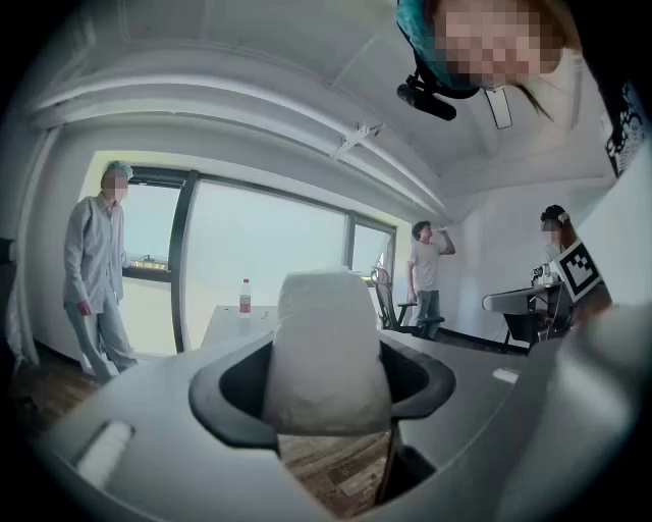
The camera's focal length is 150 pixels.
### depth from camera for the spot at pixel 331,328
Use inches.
Approx. 3.4 in.

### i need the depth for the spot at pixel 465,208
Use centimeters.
Approx. 213.2 cm.

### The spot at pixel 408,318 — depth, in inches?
Approx. 74.5 in.

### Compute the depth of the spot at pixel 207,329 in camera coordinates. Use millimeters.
Approx. 544 mm.

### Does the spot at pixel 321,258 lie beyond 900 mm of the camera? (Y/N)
Y.

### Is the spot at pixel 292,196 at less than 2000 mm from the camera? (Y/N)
Y.

